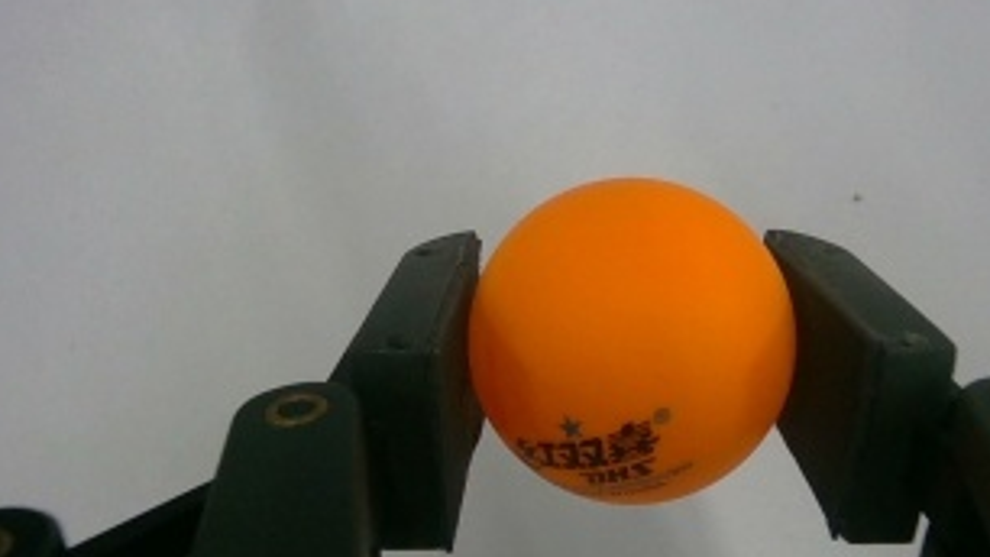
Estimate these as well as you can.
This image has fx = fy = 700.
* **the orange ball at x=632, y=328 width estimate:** 1.6 inches.
